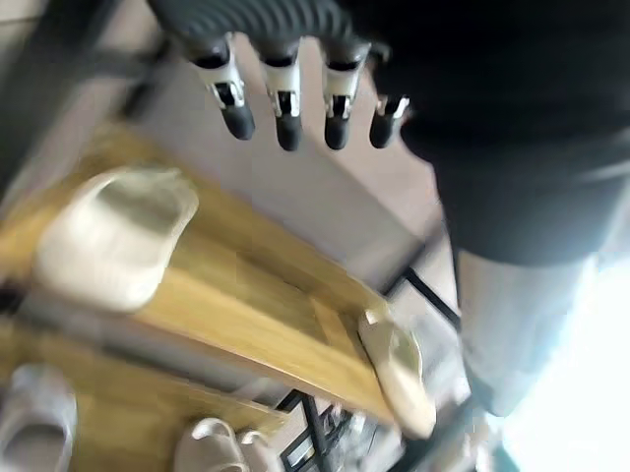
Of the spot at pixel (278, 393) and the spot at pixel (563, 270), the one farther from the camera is the spot at pixel (278, 393).
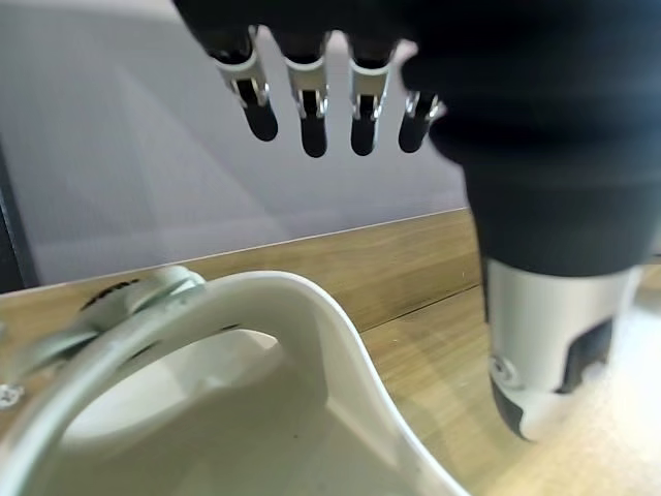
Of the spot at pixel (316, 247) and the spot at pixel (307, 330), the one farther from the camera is the spot at pixel (316, 247).
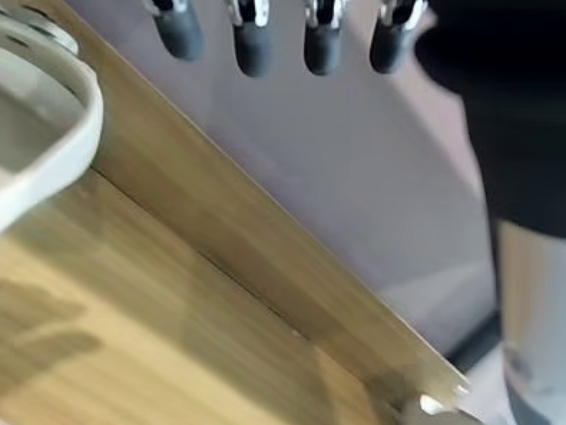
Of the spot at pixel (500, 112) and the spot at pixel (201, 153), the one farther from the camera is the spot at pixel (201, 153).
